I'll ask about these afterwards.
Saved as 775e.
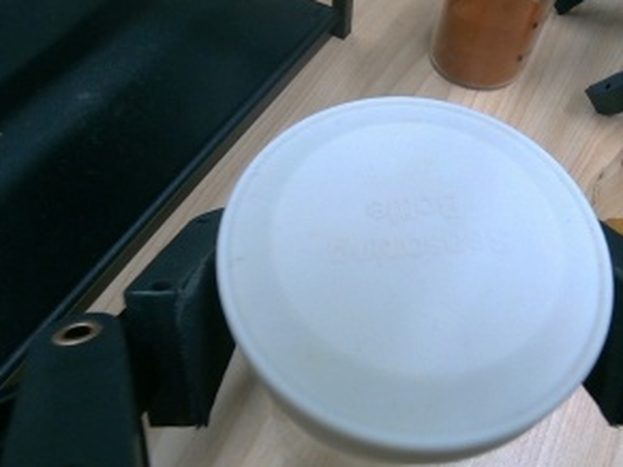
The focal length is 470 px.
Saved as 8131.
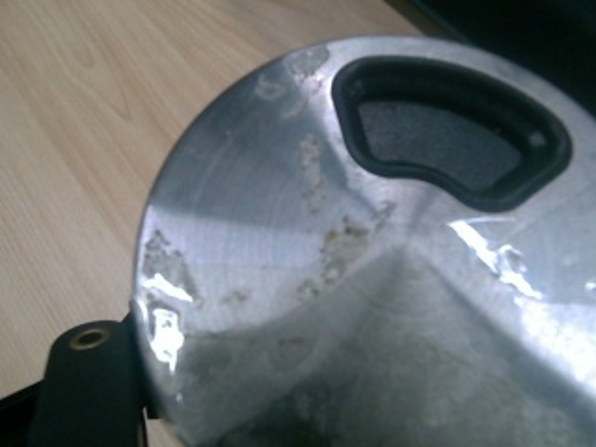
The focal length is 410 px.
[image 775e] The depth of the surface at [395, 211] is 0.084 meters.
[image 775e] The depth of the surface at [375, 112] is 0.095 meters.
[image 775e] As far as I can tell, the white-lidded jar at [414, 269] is 0.079 meters from the camera.
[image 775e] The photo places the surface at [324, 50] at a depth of 0.326 meters.
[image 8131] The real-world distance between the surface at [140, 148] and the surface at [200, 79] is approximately 0.059 meters.
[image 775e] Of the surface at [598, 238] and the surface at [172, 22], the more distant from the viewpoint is the surface at [172, 22].
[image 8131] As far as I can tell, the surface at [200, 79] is 0.262 meters from the camera.
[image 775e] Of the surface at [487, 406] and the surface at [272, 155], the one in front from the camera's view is the surface at [487, 406].
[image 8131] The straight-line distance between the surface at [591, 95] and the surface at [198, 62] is 0.257 meters.
